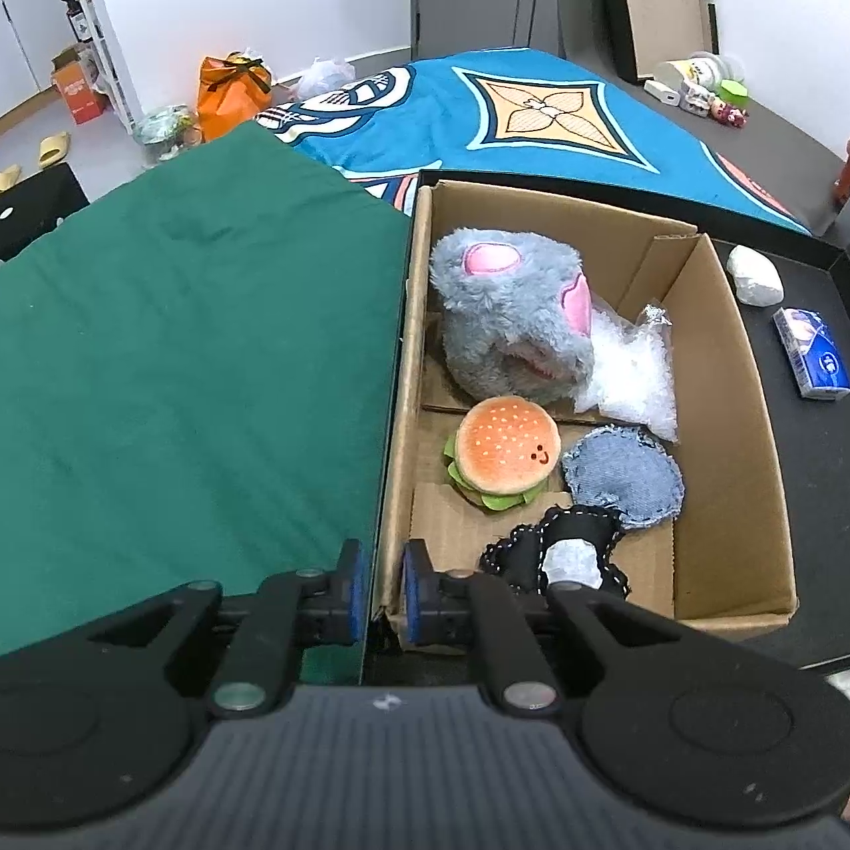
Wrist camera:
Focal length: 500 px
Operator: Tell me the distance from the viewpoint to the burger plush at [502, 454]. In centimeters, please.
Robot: It's roughly 22.2 cm from the lens.
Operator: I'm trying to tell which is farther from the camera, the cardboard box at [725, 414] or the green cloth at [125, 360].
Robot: My answer is the green cloth.
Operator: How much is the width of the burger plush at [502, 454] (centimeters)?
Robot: Around 4.8 cm across.
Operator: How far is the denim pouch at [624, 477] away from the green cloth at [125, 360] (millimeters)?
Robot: ~325 mm
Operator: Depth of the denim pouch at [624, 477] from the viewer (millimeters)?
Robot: It's roughly 223 mm from the lens.
